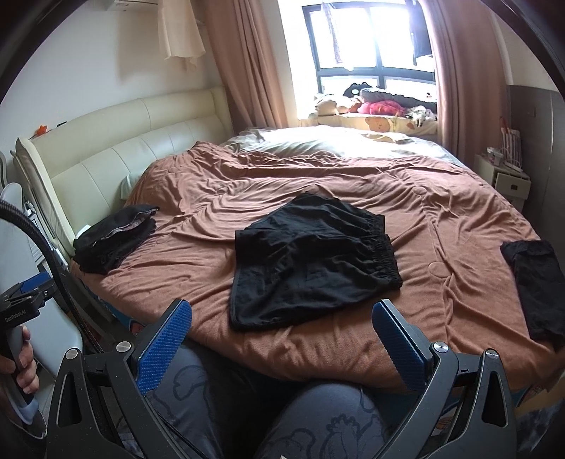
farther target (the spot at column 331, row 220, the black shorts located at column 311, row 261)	The spot at column 331, row 220.
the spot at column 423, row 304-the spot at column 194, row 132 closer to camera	The spot at column 423, row 304.
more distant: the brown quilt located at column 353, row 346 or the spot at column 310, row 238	The spot at column 310, row 238.
